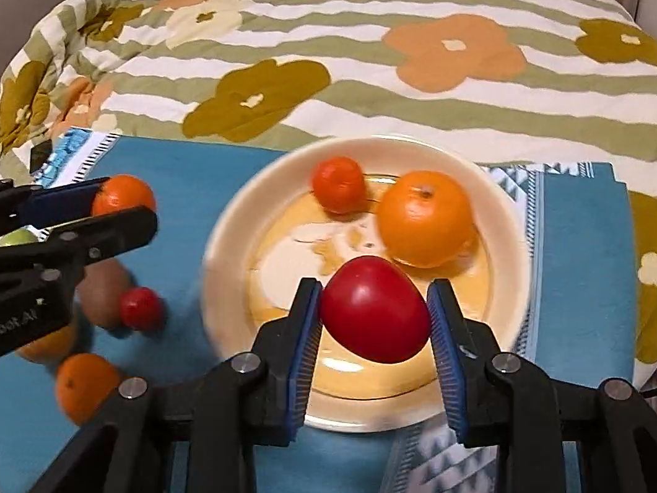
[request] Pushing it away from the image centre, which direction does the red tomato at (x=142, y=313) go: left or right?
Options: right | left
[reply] left
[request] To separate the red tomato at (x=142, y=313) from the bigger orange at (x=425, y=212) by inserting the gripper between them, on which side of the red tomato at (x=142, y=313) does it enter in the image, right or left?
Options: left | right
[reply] right
